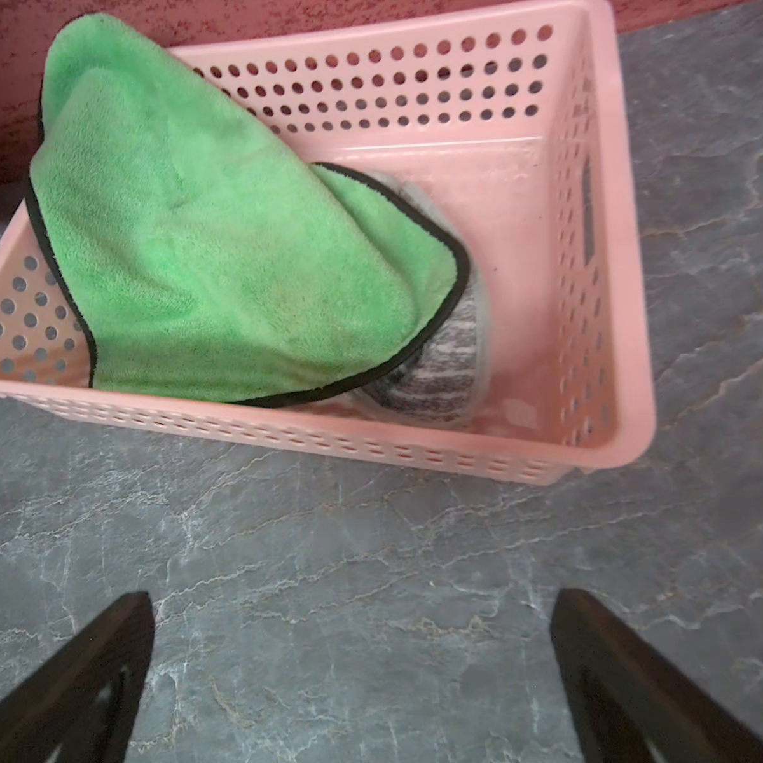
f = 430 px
Q1. For a straight-on approach to the pink perforated basket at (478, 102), what lateral and vertical repositioning does the gripper need first?
A1. 89 millimetres to the right, 114 millimetres up.

Q2. Measured only along the gripper's pointing direction, how far away from the fingertips is the pink perforated basket?
A2. 282 millimetres.

Q3. Estimate how far the green cloth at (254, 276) sits to the left or right of the gripper tips.
A3. 58 millimetres to the left.

Q4. What's the z-distance of the green cloth from the camera?
A4. 262 millimetres.

